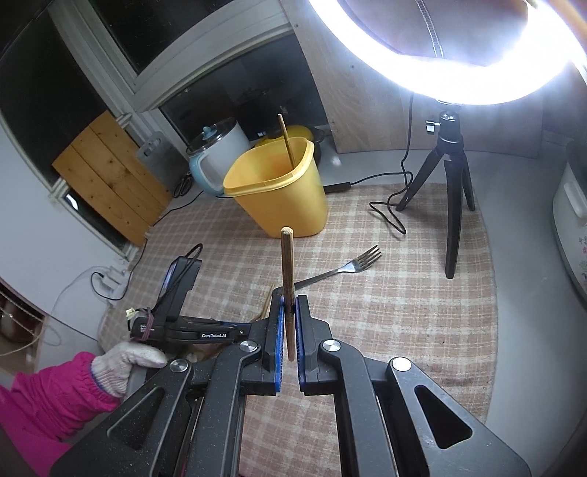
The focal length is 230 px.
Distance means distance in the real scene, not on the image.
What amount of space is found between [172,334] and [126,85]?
829 millimetres

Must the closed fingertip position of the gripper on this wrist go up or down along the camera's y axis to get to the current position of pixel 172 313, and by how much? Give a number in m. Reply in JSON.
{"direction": "down", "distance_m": 0.045}

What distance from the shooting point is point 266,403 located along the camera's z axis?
254mm

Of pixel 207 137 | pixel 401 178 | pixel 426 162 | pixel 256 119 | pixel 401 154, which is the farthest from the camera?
pixel 256 119

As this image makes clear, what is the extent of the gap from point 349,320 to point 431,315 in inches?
4.46

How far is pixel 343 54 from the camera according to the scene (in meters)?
0.318

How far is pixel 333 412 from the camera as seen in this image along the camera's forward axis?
0.218 meters

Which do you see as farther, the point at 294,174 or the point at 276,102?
the point at 276,102

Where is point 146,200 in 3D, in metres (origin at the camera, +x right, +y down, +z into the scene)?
(-0.503, -0.153, 0.674)

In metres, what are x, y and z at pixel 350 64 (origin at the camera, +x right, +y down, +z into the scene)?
(0.120, -0.355, 0.330)

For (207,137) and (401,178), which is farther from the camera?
(207,137)

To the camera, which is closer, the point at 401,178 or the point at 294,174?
the point at 294,174

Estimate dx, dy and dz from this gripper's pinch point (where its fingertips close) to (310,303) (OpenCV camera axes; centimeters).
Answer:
(3.0, 5.1, 19.4)

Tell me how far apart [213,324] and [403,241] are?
0.972 ft

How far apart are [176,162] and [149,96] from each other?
0.299 meters

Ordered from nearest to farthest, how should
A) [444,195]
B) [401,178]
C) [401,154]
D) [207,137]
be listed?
[444,195] < [401,178] < [401,154] < [207,137]

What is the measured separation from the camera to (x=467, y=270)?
0.245 meters

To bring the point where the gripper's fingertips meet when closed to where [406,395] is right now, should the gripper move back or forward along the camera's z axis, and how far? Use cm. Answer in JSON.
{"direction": "back", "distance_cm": 8.1}

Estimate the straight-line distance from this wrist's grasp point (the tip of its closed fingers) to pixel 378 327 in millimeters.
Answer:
189

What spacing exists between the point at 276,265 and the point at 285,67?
499 mm

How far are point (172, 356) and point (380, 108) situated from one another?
1.857 ft

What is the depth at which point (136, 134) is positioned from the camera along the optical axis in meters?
0.633

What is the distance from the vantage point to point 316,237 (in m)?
0.389

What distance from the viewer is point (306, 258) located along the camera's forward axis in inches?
14.65

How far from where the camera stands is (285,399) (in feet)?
0.820

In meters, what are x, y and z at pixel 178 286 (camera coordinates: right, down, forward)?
(-0.131, 0.051, 0.241)

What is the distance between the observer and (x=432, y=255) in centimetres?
28.3
